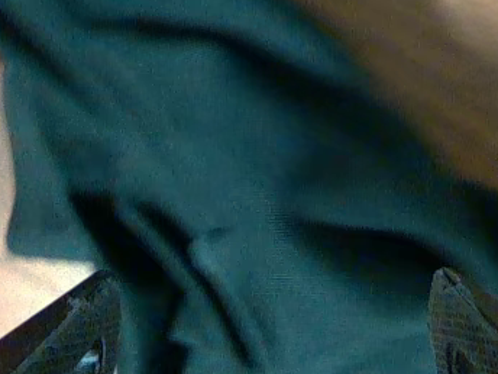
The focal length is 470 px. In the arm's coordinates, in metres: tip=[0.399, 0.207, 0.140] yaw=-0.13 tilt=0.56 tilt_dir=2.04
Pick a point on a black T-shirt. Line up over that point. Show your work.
Black T-shirt: at (223, 171)
Where the gripper would land: (370, 214)
Error right in the picture ≈ -0.078 m
Error up in the picture ≈ 0.020 m
Picture right, in the arm's axes = (cos(yaw), sin(yaw)) = (cos(-0.13), sin(-0.13)) = (0.992, -0.130)
Picture up, in the arm's axes = (-sin(yaw), cos(yaw)) = (0.130, 0.992)
Move = error right × picture right + error up × picture up = -0.078 × (0.992, -0.130) + 0.020 × (0.130, 0.992) = (-0.075, 0.030) m
Goal = tip + move = (0.399, 0.207) + (-0.075, 0.030) = (0.324, 0.237) m
Distance to move = √((-0.075)² + 0.030²) = 0.081 m
Lined up before the move (within 0.02 m)? 0.081 ≥ 0.02, so no
